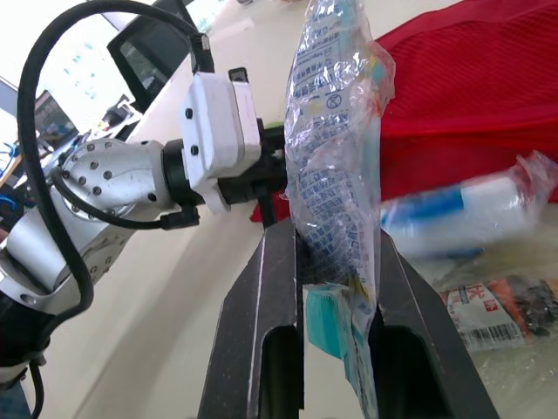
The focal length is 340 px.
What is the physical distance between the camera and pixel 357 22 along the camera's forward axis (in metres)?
0.076

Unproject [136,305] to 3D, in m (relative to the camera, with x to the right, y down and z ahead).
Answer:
(-0.134, 0.090, 0.314)

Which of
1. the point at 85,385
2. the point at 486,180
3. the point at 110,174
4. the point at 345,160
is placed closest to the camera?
the point at 345,160

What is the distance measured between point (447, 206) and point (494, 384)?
80mm

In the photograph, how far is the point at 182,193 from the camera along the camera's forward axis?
0.736 feet

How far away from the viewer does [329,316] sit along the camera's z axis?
3.02 inches

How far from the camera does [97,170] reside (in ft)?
0.704

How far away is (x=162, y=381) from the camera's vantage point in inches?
9.65

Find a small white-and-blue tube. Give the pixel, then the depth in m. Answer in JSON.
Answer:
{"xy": [471, 210], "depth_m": 0.164}

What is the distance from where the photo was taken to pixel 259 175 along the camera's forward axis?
0.722 feet

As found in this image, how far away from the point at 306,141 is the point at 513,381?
0.132m

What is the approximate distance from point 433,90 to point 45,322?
1.002ft

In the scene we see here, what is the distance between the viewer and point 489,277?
0.483ft

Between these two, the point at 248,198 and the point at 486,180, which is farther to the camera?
the point at 248,198

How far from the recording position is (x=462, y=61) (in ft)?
0.694

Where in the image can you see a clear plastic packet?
(336,148)

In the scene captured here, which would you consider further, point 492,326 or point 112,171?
point 112,171

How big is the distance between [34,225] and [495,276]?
26.5 cm

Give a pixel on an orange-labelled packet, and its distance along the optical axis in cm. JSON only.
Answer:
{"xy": [497, 305], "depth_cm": 12.9}

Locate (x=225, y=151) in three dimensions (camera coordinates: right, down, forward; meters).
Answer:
(-0.027, -0.028, 0.169)
